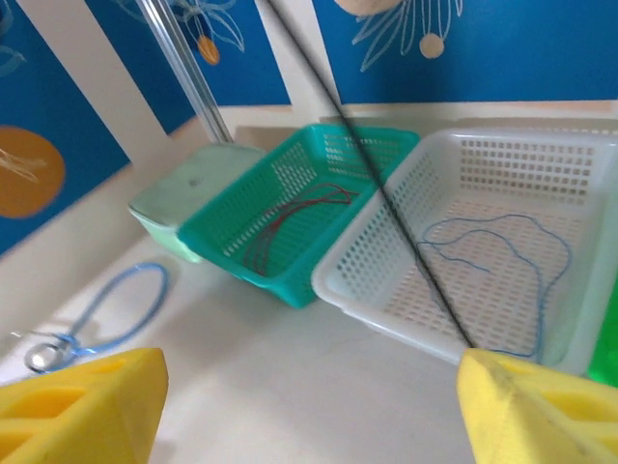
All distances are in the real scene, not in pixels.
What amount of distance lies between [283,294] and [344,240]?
10.7 centimetres

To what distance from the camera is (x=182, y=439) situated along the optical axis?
452 mm

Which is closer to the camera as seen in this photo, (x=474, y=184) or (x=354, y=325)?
(x=354, y=325)

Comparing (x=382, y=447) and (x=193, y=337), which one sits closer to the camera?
(x=382, y=447)

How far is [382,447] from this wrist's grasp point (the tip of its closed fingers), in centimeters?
34.3

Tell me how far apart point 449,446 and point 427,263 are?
23.1cm

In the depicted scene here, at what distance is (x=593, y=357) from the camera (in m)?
0.300

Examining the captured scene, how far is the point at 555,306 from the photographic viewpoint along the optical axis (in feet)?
1.358

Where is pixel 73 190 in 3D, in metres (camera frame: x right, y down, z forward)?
(-0.475, -0.084, 0.767)

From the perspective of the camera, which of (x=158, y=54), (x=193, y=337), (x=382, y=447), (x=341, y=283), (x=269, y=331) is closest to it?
(x=382, y=447)

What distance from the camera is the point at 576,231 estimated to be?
0.480 meters

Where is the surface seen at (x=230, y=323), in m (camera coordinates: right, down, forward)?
(-0.115, 0.136, 0.567)

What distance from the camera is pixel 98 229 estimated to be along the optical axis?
0.817 meters

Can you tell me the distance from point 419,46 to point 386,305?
0.380 m

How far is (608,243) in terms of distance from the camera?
0.348 metres

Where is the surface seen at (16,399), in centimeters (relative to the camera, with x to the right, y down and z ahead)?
(-5.2, 3.0, 6.8)

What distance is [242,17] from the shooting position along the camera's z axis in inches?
28.02

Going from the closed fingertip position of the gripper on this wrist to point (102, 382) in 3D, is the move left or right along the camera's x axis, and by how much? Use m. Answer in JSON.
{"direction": "left", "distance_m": 0.041}

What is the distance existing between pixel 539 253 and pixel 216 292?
47.4 centimetres

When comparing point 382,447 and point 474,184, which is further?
point 474,184

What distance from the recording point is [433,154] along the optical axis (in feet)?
1.857

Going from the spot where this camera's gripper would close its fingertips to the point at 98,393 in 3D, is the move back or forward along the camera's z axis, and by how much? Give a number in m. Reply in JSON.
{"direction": "back", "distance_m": 0.025}

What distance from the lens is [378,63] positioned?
614 mm

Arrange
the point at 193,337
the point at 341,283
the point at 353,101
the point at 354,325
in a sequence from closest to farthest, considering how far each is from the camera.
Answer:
the point at 341,283 → the point at 354,325 → the point at 193,337 → the point at 353,101

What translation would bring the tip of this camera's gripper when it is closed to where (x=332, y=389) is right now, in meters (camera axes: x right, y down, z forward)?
(0.028, 0.148, 0.345)

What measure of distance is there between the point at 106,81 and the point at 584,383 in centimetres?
90.8

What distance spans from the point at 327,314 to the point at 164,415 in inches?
9.74
